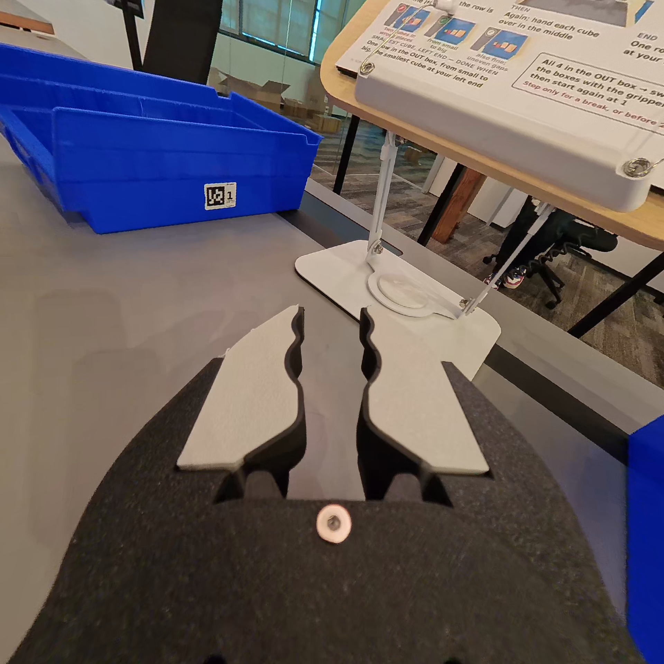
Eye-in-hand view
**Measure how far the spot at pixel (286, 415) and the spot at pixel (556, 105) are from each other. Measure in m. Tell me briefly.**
roughly 0.26 m

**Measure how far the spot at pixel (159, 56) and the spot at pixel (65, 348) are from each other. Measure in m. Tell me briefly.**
roughly 1.44 m

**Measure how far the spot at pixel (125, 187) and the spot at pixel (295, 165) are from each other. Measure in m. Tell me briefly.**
roughly 0.20 m

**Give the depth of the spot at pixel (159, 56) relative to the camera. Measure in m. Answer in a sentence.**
I'd estimate 1.05 m.

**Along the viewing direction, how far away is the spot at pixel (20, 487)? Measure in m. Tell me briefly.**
Roughly 0.13 m.

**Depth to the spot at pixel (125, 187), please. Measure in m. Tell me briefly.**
Around 0.26 m.

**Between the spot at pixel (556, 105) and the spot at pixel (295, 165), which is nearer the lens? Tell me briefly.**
The spot at pixel (556, 105), by the look of it.

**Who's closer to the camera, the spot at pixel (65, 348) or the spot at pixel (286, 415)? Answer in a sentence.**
The spot at pixel (286, 415) is nearer the lens.

